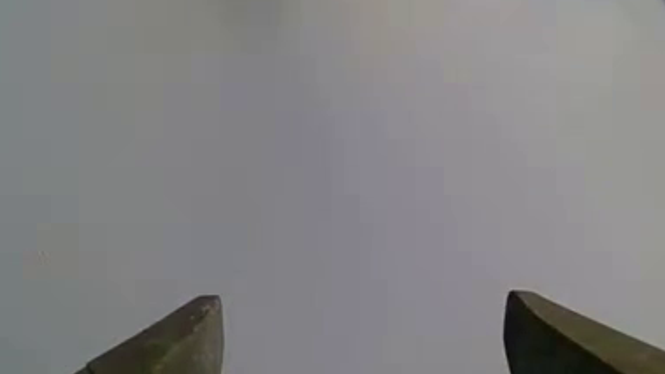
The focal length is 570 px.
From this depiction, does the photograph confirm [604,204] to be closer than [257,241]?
No

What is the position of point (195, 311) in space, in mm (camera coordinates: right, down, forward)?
(-23, 21, 95)

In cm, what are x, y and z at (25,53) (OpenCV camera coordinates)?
(-19.0, -8.3, 35.0)

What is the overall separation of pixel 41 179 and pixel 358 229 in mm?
171

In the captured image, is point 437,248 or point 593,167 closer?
point 437,248

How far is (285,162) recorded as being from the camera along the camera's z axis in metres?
0.334

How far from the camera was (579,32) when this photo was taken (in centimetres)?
48.9

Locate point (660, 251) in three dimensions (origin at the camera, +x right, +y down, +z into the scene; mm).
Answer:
(196, 39, 349)

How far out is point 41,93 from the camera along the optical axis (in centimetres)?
33.2

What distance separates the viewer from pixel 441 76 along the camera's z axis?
0.415 meters

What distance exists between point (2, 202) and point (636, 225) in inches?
14.25

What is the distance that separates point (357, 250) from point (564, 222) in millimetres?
133

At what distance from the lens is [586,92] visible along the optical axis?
43.7cm

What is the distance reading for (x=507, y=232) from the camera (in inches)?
13.15

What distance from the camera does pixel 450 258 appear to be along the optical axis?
0.314 m

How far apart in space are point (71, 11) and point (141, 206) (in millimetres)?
173

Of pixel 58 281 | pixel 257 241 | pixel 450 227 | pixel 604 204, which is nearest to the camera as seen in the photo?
pixel 58 281

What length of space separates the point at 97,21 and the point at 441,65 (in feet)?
0.786

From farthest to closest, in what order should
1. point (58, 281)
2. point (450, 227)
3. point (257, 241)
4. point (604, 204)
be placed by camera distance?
1. point (604, 204)
2. point (450, 227)
3. point (257, 241)
4. point (58, 281)

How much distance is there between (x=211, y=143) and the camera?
0.333 metres

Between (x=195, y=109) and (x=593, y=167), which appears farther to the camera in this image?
(x=593, y=167)

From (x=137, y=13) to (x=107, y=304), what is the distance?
0.736 ft

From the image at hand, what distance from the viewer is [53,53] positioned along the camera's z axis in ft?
1.165
